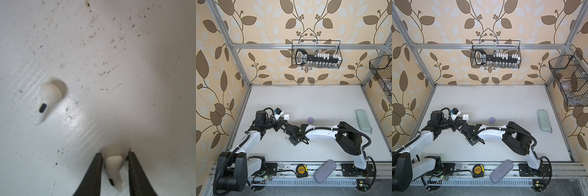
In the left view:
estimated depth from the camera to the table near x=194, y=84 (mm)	82
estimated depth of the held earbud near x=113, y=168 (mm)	95
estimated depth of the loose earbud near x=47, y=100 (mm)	81
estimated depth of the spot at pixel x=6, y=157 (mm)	104
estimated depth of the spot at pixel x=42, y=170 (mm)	104
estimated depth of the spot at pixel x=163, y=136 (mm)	91
